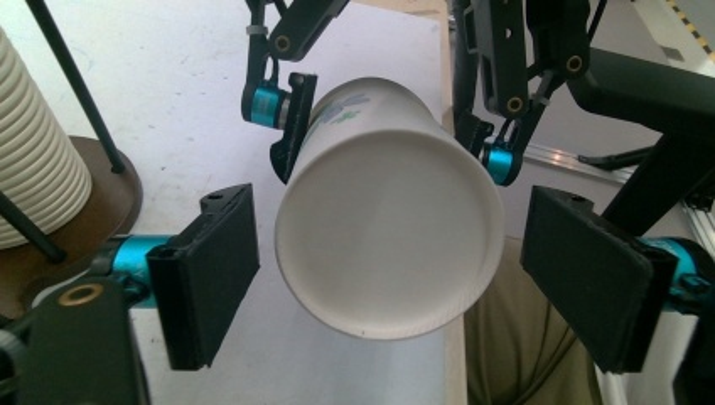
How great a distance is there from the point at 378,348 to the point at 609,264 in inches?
5.83

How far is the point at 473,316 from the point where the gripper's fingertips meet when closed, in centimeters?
24.4

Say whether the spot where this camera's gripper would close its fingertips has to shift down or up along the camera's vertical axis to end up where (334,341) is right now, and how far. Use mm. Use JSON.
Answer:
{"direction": "down", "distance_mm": 68}

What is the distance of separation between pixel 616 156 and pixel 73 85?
142.0cm

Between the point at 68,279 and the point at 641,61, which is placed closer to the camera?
the point at 68,279

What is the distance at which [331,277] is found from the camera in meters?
0.09

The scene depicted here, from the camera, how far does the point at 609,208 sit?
44.4cm

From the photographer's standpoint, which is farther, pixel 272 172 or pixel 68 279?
pixel 272 172

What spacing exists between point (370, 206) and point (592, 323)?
0.05 metres

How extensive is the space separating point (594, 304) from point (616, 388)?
25.0cm

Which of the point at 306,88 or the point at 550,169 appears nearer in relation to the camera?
the point at 306,88

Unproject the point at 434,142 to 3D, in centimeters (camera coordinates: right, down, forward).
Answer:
(1.5, -1.1, 7.0)

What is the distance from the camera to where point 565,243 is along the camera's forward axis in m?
0.09

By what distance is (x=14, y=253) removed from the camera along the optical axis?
0.19m

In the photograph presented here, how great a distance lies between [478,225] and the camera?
93 millimetres

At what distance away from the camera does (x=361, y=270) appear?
94mm

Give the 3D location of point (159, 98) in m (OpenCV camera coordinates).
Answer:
(-0.161, -0.084, 0.295)

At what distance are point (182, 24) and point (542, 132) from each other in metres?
1.29

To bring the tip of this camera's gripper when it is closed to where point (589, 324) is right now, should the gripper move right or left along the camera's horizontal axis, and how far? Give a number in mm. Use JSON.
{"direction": "right", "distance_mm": 41}

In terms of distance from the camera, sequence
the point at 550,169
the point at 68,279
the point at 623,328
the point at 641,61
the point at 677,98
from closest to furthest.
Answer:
the point at 623,328, the point at 68,279, the point at 677,98, the point at 641,61, the point at 550,169

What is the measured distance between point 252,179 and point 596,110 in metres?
0.29

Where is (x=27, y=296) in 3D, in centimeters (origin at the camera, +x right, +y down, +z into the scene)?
(-16.8, 4.8, 18.5)

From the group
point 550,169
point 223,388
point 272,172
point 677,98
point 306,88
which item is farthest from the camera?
point 550,169

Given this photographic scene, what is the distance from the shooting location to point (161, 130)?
0.899ft

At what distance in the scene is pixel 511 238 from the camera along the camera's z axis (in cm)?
38.8

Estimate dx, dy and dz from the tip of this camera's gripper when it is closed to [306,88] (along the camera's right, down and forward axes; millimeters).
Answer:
(-28, -49, 20)

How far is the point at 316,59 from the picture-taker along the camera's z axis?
35.8cm
